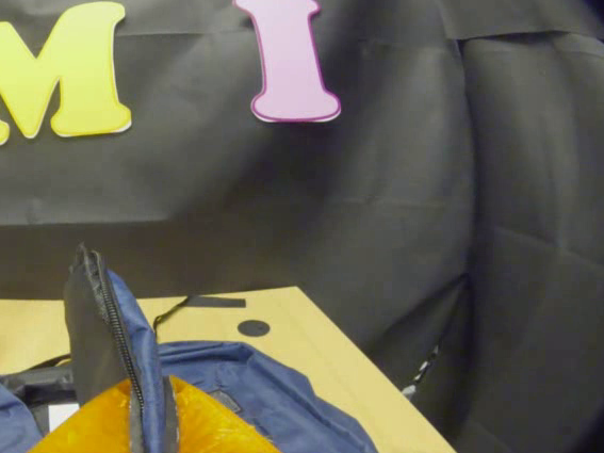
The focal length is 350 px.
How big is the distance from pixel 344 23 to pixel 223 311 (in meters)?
0.687

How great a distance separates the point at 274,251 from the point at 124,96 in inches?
17.07

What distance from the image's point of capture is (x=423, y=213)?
2.432ft

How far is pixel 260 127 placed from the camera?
0.596 m

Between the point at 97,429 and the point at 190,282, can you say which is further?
the point at 190,282

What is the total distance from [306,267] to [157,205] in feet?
1.094

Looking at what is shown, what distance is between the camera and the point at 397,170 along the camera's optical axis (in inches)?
27.85

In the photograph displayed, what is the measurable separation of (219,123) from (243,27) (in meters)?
0.223

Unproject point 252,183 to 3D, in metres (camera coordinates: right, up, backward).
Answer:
(-0.085, 0.087, -0.626)

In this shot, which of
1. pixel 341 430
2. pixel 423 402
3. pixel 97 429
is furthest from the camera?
pixel 423 402

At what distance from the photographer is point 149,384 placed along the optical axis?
0.353 feet

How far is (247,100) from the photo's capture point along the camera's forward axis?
1.893ft

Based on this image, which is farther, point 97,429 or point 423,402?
point 423,402

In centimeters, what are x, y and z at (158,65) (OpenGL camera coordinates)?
(-22.2, 33.4, -53.2)

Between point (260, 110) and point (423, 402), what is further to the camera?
point (423, 402)

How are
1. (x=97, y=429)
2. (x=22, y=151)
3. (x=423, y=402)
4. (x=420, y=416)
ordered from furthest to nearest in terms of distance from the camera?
1. (x=423, y=402)
2. (x=22, y=151)
3. (x=420, y=416)
4. (x=97, y=429)

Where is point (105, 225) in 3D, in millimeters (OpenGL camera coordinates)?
(-342, 7, -549)

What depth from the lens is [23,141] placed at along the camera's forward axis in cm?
47.5

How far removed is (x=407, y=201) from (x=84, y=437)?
0.731m

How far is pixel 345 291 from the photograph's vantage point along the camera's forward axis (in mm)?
761

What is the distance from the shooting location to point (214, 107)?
0.567 metres

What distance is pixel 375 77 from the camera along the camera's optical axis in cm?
65.1

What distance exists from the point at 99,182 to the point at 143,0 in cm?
42.8
